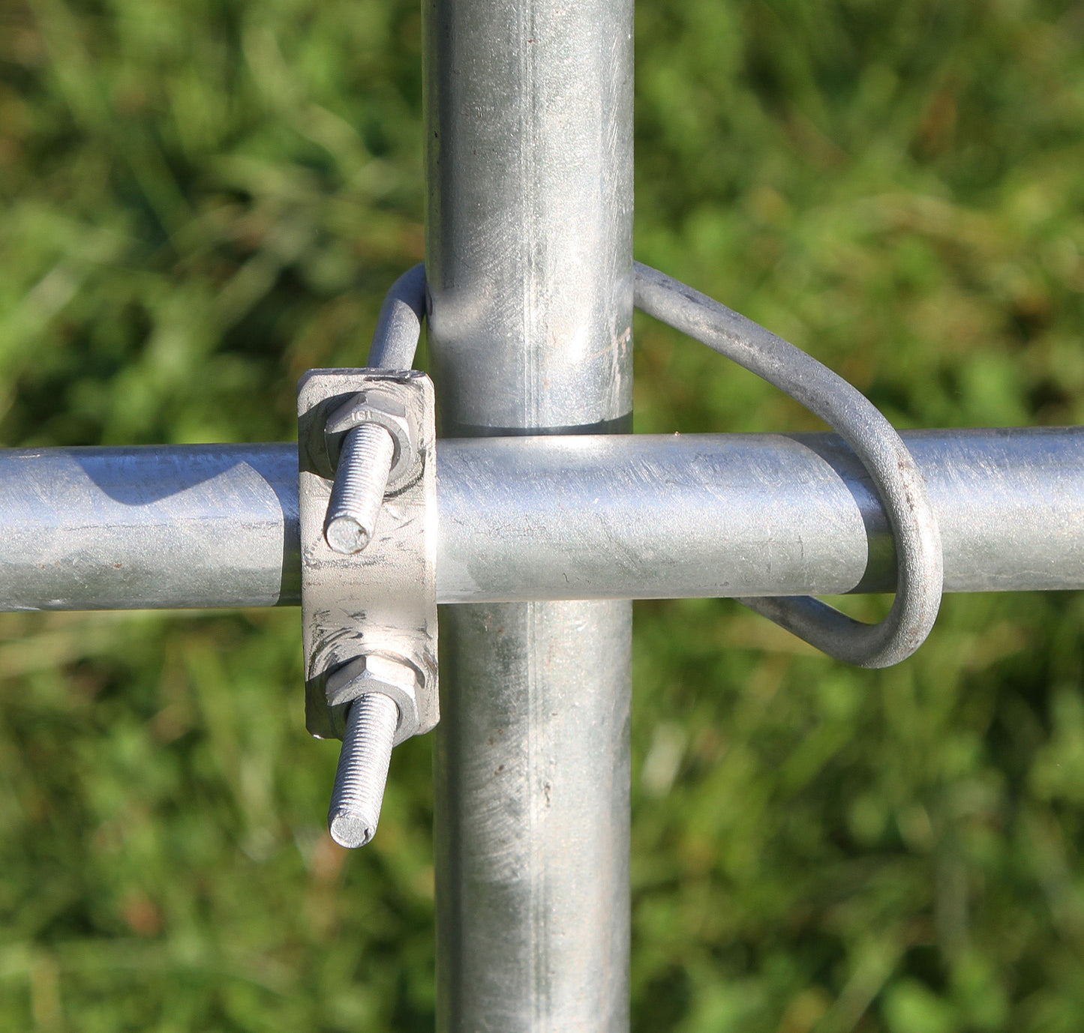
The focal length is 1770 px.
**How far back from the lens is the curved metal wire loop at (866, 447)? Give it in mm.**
396 millimetres.

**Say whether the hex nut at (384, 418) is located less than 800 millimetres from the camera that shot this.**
Yes.

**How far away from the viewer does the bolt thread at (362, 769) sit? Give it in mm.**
367 millimetres.

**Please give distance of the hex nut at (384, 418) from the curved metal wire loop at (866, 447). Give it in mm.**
110 millimetres.

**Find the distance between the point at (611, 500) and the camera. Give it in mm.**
393 millimetres.

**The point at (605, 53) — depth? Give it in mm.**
413 millimetres.

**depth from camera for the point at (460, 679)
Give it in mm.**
446 millimetres.

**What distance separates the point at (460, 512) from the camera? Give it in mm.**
388 millimetres.

